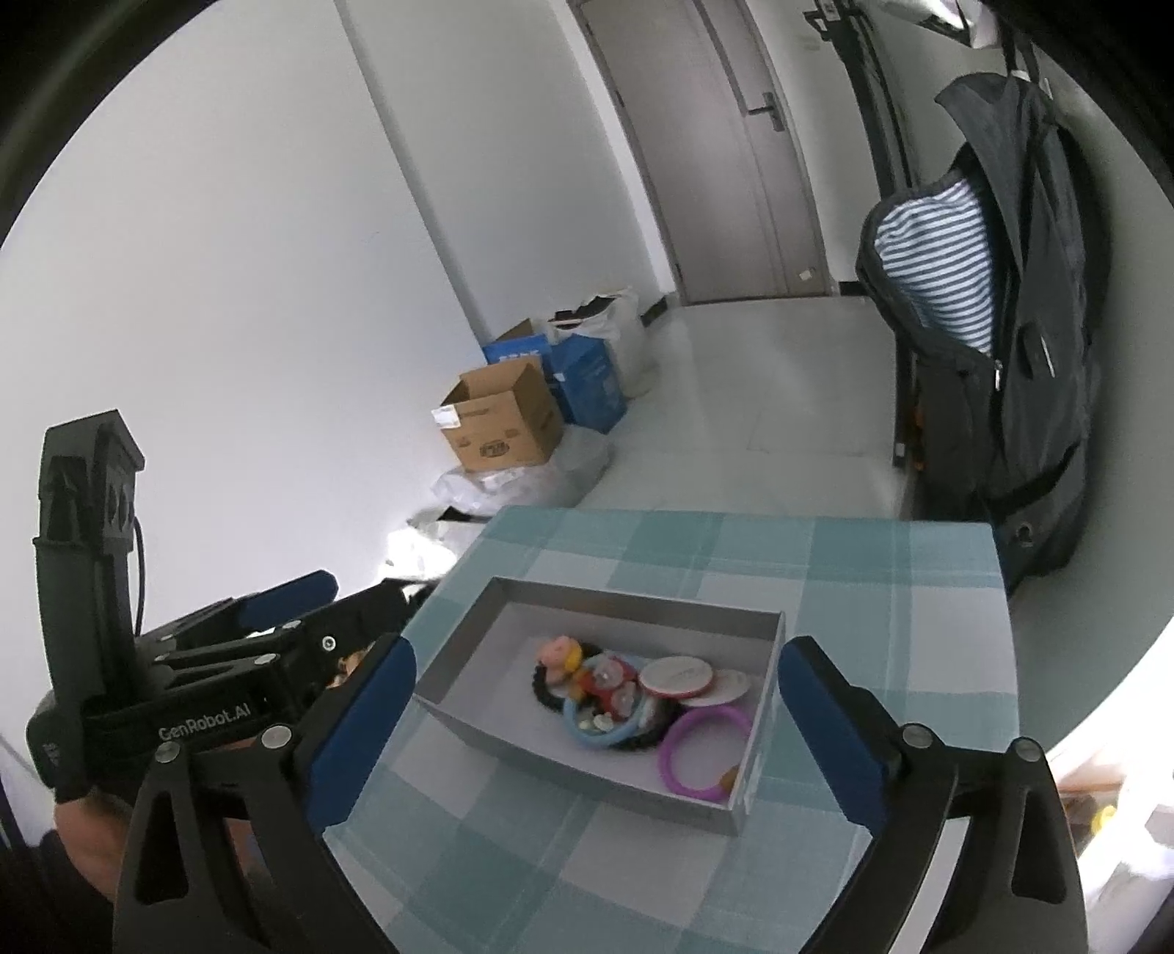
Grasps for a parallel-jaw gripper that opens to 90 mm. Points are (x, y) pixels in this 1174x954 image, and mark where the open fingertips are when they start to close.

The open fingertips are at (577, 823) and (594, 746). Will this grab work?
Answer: Yes

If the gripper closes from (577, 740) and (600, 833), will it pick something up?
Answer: Yes

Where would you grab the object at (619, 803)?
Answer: [[570, 810], [580, 751]]

